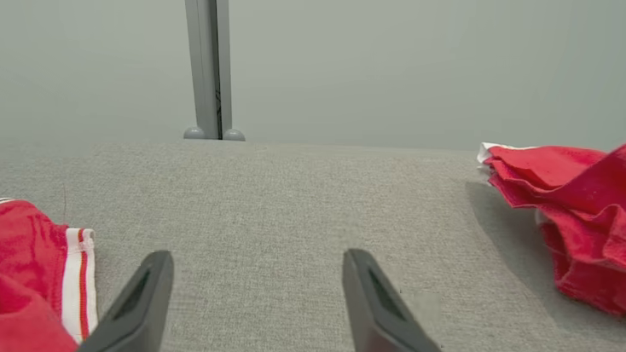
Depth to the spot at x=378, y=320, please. 8.5 cm
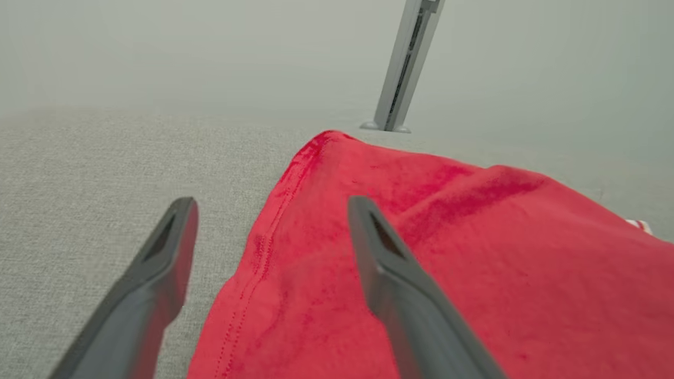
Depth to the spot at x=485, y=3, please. 73.1 cm
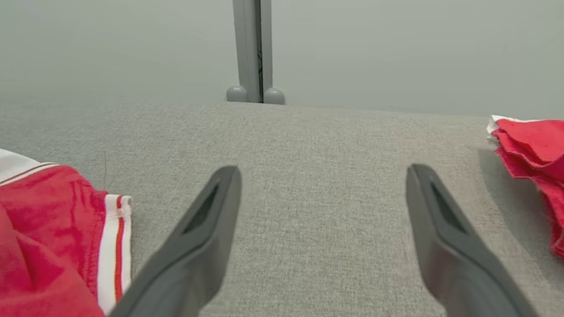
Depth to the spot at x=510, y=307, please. 6.8 cm
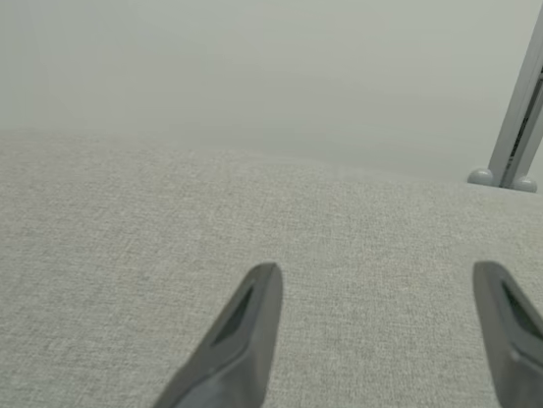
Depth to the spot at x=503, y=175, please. 72.9 cm
